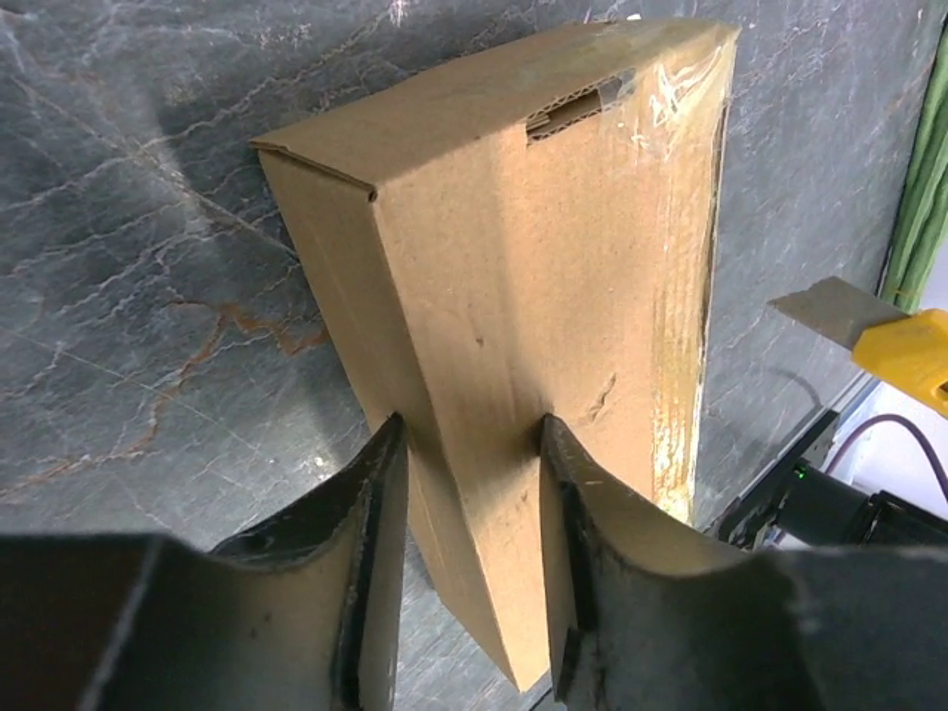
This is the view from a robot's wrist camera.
Input: Where does the yellow cutter at (901, 356) sit laterally compared with the fingertips?
Output: 94mm to the right
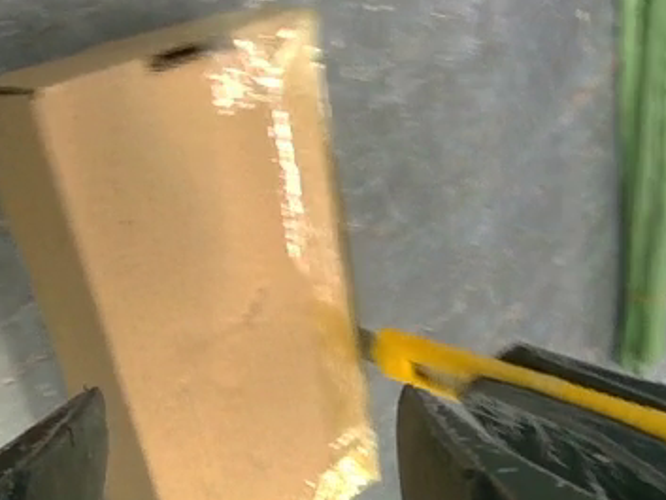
Input: Where does the box at (193, 295) sit laterally compared with the fingertips?
Output: 17mm to the left
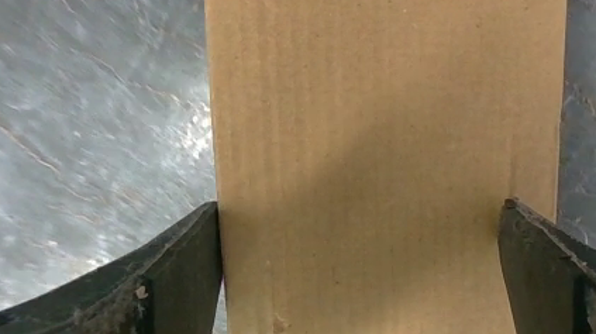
Input: Where does the express box at (381, 134) sit laterally compared with the fingertips?
Output: 5mm to the right
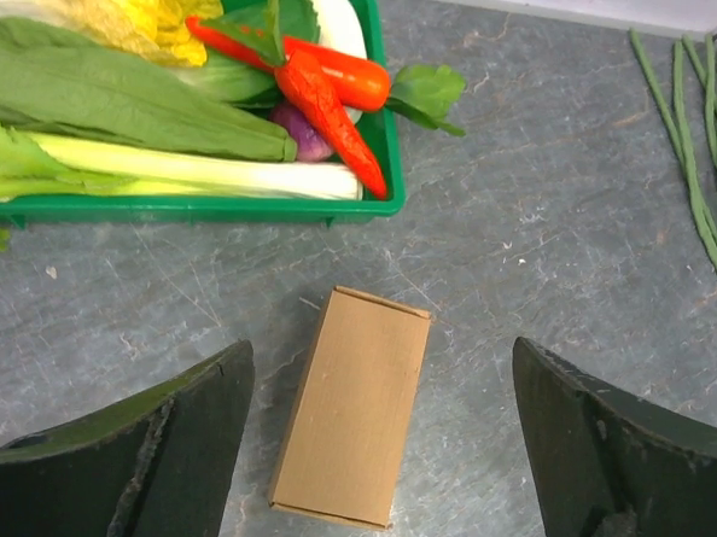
Input: Where does the box at (354, 404) sit laterally compared with the fingertips?
Output: 25mm to the left
